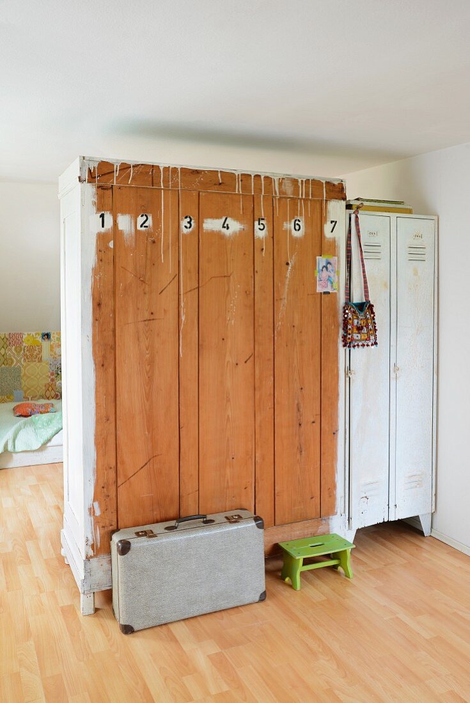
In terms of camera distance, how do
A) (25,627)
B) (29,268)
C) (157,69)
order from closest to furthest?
(157,69), (25,627), (29,268)

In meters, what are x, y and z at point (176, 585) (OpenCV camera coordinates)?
(-0.28, 1.11, 2.85)

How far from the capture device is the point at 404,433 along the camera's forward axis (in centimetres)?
375

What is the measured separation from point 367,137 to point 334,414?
5.27 feet

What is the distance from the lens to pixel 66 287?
3.27m

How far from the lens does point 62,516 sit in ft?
13.7

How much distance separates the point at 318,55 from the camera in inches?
88.2

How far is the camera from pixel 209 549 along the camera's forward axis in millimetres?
2920

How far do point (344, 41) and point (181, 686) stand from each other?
252 cm

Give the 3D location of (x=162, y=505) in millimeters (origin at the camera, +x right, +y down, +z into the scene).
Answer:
(-373, 793, 3104)

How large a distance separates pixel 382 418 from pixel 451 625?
1.22m

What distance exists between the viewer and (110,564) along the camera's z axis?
297 centimetres

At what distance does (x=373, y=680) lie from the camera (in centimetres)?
243

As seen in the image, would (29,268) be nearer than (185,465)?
No

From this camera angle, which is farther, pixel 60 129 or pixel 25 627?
pixel 60 129

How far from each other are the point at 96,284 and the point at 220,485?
125 centimetres

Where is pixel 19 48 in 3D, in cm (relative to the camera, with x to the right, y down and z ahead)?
(-79, -111, 220)

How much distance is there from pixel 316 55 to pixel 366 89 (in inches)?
18.1

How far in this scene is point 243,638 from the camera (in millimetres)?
2727

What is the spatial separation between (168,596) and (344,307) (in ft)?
5.94

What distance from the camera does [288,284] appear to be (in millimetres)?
3334

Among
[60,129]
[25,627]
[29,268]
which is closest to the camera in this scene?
[25,627]
